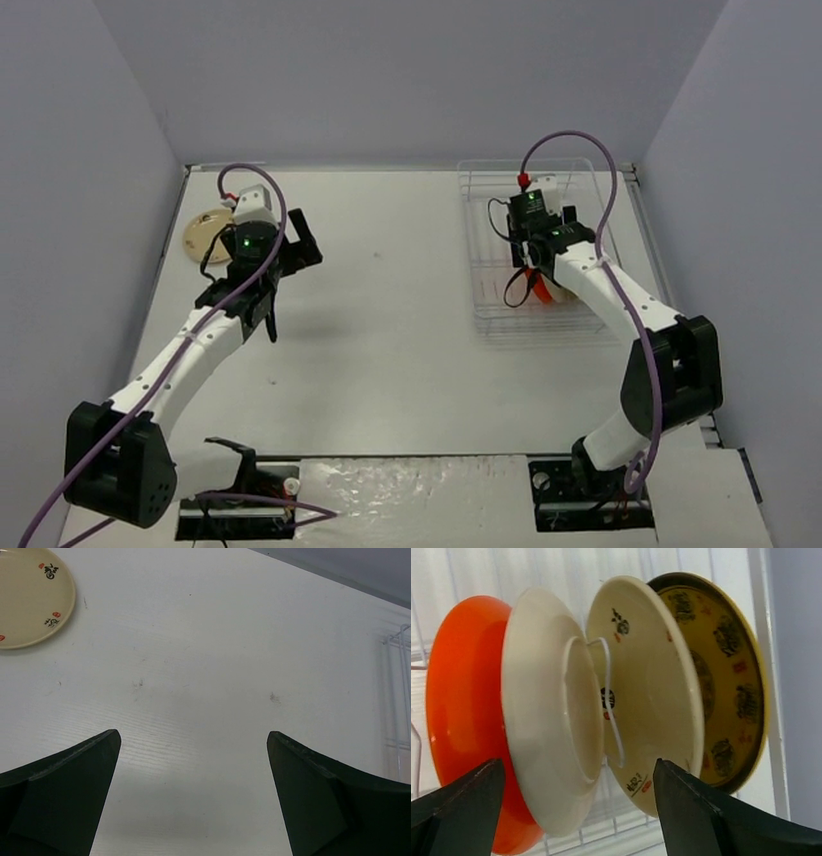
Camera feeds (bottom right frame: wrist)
Input: Determine how far the end effector tips are from the white plate at x=549, y=729. Report lengths in inches.
Output: 0.9
Input: If the gripper were to line up with the orange-red plate at x=459, y=729, would it shift left or right?
Output: left
Input: The gripper must shift which way to line up with the dark yellow-patterned plate at x=726, y=658, left or right?
Output: right
Input: Along the gripper's forward direction, how far do the fingertips have left to the dark yellow-patterned plate at x=726, y=658, in inches?
Output: 3.0
Input: What distance is the orange-red plate at x=459, y=729 from the camera at, in inches?
Output: 5.7
